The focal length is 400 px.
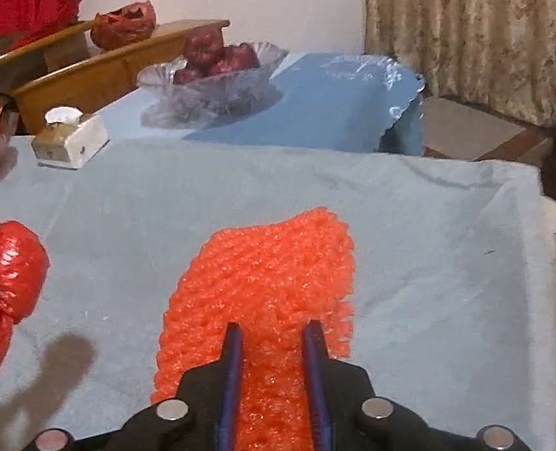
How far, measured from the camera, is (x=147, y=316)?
0.302 metres

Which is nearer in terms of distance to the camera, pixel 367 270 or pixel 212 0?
pixel 367 270

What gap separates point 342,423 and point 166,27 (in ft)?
5.582

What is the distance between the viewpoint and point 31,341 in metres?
0.289

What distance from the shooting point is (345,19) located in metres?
2.231

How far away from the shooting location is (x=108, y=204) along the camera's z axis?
460 millimetres

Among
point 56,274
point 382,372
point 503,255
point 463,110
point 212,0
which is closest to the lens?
point 382,372

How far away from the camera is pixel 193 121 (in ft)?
2.151

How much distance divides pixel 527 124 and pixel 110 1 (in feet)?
6.888

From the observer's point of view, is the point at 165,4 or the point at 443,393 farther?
the point at 165,4

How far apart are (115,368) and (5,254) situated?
0.132 m

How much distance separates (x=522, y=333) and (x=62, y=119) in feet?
2.160

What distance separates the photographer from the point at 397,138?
0.954 meters

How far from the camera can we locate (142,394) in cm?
24.3

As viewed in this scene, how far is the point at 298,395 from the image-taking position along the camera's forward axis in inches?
4.43

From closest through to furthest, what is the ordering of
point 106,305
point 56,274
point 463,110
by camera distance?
point 106,305, point 56,274, point 463,110

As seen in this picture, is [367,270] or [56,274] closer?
[367,270]

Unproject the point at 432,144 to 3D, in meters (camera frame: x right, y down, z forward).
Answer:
(0.673, -0.355, 1.629)

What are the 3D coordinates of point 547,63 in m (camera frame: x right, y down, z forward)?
(1.325, -0.802, 1.518)

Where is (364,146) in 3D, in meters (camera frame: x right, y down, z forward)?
(0.150, -0.137, 0.676)

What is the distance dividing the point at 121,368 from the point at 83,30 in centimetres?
129.3

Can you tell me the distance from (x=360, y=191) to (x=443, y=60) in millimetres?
2036

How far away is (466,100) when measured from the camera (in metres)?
2.011
